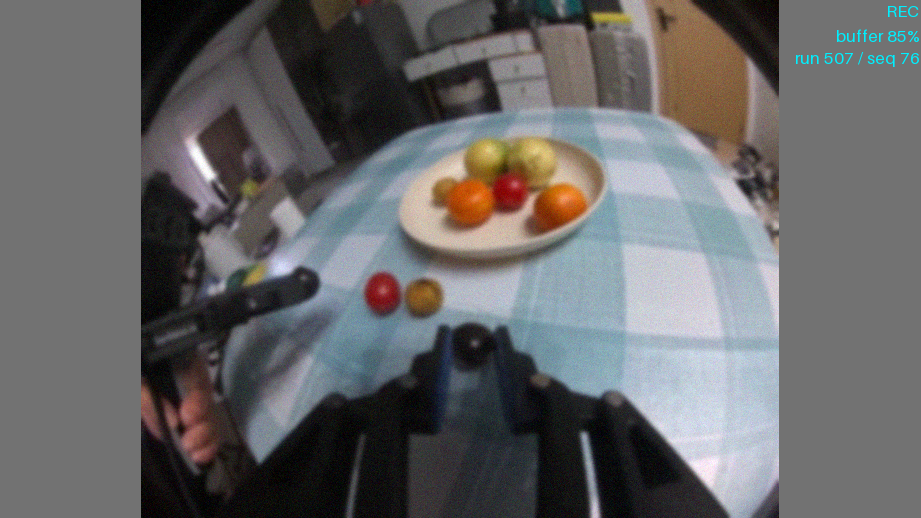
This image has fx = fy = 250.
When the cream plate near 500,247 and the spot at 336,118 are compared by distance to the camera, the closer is the cream plate near 500,247.
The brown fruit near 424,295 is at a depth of 16.5 cm.
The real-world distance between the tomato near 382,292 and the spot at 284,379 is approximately 16.1 cm.
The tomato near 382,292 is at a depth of 17.8 cm.
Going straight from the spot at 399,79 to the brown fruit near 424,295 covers 213.0 cm.
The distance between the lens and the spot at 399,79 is 144.7 cm.
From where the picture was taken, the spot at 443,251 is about 18.9 cm away.
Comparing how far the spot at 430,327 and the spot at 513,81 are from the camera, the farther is the spot at 513,81.
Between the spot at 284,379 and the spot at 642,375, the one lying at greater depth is the spot at 284,379.
